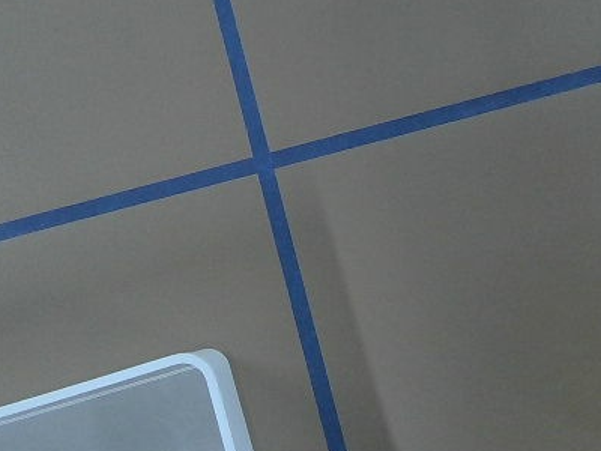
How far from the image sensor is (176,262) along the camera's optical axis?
41.0 centimetres

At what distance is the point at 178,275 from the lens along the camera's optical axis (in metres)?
0.410

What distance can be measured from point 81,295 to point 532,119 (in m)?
0.283

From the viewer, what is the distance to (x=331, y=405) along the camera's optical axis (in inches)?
15.95

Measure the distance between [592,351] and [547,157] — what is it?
4.45 inches

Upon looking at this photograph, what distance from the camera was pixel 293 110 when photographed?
41.2cm

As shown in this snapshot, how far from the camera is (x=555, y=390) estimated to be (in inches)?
15.87

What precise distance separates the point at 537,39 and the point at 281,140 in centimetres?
16.1

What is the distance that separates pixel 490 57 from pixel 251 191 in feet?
0.528

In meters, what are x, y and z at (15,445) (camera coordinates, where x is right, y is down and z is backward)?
(-0.165, 0.128, -0.406)

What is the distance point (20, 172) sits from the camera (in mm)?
414

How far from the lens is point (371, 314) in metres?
0.407

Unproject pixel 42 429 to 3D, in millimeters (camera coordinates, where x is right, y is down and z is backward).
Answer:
(-150, 118, -406)

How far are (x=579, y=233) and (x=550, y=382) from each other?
0.283ft

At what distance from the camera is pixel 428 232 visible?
1.338 ft

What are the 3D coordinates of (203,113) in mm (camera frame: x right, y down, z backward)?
(-58, -67, -413)

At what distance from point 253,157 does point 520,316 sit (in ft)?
0.588

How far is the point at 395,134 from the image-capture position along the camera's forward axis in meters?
0.411
